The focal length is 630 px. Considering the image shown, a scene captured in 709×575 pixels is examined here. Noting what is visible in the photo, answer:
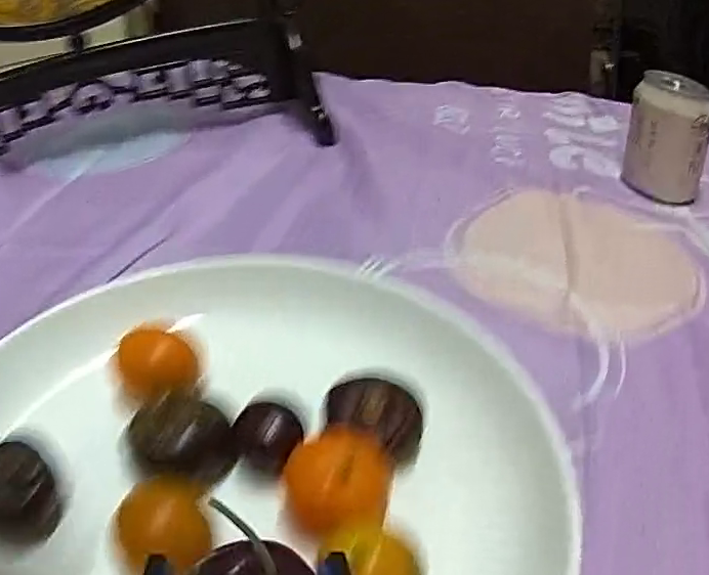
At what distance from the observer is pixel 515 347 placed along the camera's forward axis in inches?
11.89

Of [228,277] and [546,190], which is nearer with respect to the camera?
[228,277]

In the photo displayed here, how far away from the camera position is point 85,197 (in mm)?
454

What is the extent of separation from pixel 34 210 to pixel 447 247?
12.21 inches

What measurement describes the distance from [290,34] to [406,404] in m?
0.383

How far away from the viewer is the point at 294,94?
1.783 feet

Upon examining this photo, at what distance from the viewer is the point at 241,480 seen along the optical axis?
0.754ft

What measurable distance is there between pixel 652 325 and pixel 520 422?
0.135 metres

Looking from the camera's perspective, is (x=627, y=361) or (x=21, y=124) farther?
(x=21, y=124)

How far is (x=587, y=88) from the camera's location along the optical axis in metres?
1.089

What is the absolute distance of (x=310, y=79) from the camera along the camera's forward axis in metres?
0.513

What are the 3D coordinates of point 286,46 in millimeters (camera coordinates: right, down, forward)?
(-51, -208, 512)

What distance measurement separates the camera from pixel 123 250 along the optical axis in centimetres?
37.0

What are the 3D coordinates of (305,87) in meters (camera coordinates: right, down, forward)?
(-0.036, -0.170, 0.514)

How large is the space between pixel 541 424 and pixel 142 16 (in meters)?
1.162

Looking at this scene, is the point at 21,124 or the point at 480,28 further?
the point at 480,28

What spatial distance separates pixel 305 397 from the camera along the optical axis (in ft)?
0.867

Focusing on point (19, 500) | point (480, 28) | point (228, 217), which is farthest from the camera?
point (480, 28)

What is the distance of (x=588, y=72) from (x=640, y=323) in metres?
0.915

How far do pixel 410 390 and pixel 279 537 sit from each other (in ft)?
0.247

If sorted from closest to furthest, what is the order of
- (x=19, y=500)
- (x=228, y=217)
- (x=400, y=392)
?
(x=19, y=500), (x=400, y=392), (x=228, y=217)

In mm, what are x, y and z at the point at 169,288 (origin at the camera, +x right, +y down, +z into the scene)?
(-87, -1, 291)

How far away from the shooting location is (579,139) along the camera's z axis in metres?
0.524
